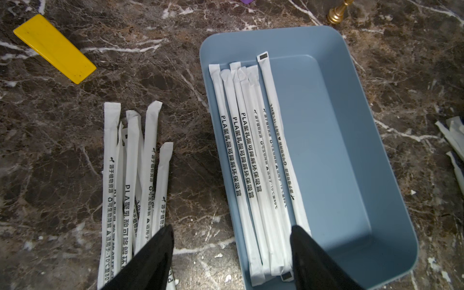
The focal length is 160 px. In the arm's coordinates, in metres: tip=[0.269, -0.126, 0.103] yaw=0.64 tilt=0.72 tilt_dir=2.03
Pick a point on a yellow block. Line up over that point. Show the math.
Yellow block: at (36, 32)
Spot straight below the gripper: (215, 208)
Offset right in the image ~ -0.181 m
Offset up in the image ~ 0.162 m
Image right, in the arm's axes = (cos(yaw), sin(yaw)) = (cos(0.64), sin(0.64)) = (0.802, 0.597)
Image up, in the arm's axes = (-sin(yaw), cos(yaw)) = (-0.597, 0.802)
Move = offset right * image right + offset up * image up = -0.181 * (0.802, 0.597) + 0.162 * (-0.597, 0.802) = (-0.242, 0.022) m
Goal = tip + move = (0.269, -0.126) + (-0.242, 0.022) = (0.027, -0.104) m
Distance to move = sqrt((-0.242)**2 + 0.022**2) = 0.243 m
Already lined up (within 0.02 m)? 0.243 >= 0.02, so no
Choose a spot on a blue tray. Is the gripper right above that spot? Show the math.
Blue tray: at (358, 216)
Spot straight below the gripper: (215, 208)
Offset right in the image ~ 0.182 m
Offset up in the image ~ -0.013 m
Image right, in the arm's axes = (cos(yaw), sin(yaw)) = (cos(0.64), sin(0.64)) = (0.802, 0.597)
Image up, in the arm's axes = (-sin(yaw), cos(yaw)) = (-0.597, 0.802)
Move = offset right * image right + offset up * image up = 0.182 * (0.802, 0.597) + (-0.013) * (-0.597, 0.802) = (0.154, 0.098) m
Goal = tip + move = (0.269, -0.126) + (0.154, 0.098) = (0.423, -0.028) m
Distance to move = sqrt(0.154**2 + 0.098**2) = 0.183 m
Lined up (within 0.02 m)? 0.183 >= 0.02, so no
